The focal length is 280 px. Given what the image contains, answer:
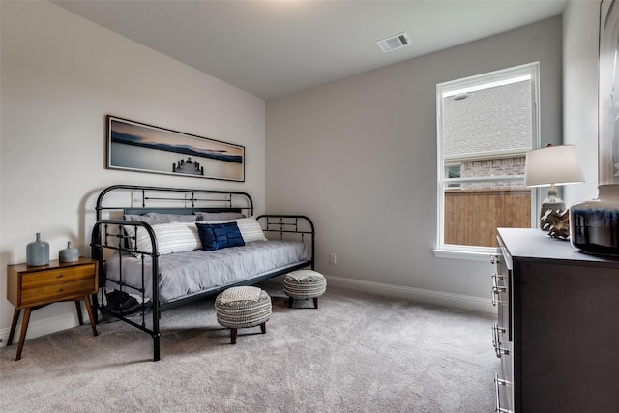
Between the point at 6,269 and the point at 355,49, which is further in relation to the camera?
the point at 355,49

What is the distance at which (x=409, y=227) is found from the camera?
315 centimetres

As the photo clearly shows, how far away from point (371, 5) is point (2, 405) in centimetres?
348

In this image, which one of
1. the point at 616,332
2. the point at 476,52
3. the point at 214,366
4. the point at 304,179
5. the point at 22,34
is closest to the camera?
the point at 616,332

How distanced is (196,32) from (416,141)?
8.08ft

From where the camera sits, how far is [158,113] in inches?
120

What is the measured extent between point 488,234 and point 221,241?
2713 mm

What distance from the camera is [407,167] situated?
316 centimetres

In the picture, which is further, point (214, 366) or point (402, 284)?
point (402, 284)

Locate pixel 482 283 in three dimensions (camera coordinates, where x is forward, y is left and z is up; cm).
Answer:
(276, -168, -75)

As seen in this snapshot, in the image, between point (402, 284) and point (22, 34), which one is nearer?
point (22, 34)

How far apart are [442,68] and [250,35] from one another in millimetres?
1983

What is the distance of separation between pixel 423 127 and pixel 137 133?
2982 mm

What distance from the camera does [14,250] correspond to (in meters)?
2.14

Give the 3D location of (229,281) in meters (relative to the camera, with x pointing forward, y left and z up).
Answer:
(2.52, 0.71, -0.67)

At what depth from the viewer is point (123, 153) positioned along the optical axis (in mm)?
2770

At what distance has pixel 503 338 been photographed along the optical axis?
4.02 feet

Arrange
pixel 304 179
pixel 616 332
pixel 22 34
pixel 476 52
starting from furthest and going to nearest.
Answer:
pixel 304 179
pixel 476 52
pixel 22 34
pixel 616 332

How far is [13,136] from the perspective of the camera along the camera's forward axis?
213cm

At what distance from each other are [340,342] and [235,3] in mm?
2802

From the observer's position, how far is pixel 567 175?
154 centimetres

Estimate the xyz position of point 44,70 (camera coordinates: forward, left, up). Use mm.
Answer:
(2285, 2142, 1100)

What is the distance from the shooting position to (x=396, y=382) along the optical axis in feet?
5.44
